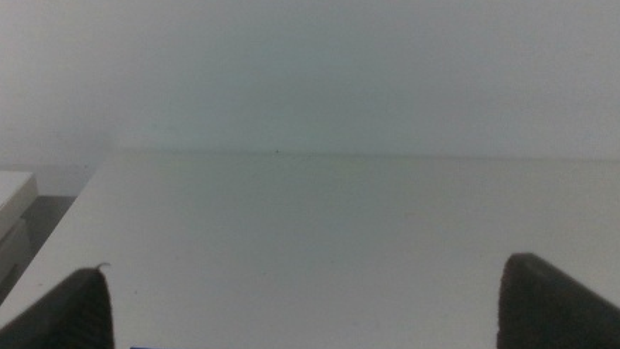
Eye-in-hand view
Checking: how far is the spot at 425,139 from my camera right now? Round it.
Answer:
65 cm
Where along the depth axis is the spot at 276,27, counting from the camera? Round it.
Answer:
60 cm
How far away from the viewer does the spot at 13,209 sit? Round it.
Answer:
57 cm
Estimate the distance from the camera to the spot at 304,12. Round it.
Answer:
59 cm
